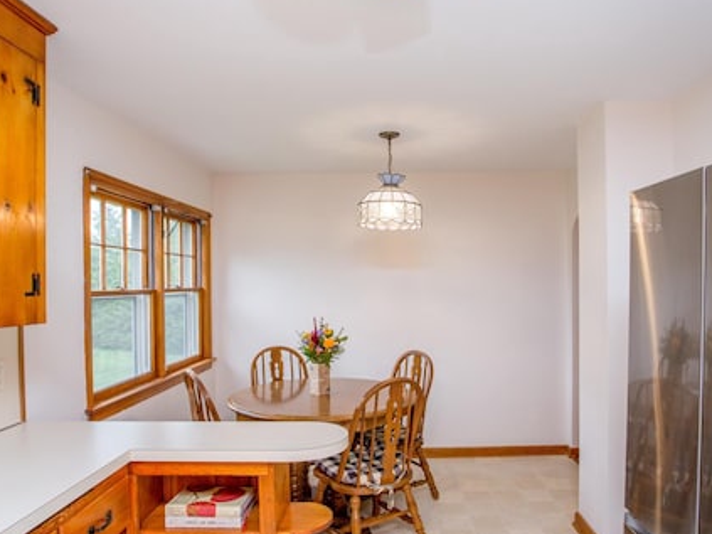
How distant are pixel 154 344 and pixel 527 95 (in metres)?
2.74

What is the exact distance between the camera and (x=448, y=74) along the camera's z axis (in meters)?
2.30

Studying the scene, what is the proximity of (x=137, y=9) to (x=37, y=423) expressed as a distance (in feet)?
5.26

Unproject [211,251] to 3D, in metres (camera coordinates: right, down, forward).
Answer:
(-1.21, -0.12, 4.45)

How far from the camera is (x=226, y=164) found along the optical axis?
4173 millimetres

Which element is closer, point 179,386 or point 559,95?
point 559,95

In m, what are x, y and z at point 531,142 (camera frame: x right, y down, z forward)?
(1.19, -0.84, 3.41)

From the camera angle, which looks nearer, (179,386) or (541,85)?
(541,85)

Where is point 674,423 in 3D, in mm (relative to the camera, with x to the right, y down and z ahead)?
(941, 462, 1427)

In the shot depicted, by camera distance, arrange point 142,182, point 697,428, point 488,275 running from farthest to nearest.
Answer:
point 488,275 > point 142,182 > point 697,428

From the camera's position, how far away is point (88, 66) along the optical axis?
7.58 ft

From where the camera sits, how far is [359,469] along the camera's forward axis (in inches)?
107

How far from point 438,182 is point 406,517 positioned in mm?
2669

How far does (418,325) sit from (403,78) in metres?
2.49

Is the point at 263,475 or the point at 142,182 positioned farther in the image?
the point at 142,182

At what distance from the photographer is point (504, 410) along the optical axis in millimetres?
4335

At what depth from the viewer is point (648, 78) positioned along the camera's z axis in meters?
2.32

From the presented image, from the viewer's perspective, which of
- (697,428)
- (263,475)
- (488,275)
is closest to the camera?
(697,428)

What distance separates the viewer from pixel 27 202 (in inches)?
70.3

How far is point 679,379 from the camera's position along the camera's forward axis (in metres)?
1.41

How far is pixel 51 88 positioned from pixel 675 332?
2.69 m

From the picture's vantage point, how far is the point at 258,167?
4281 millimetres

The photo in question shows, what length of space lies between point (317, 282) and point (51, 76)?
2502mm
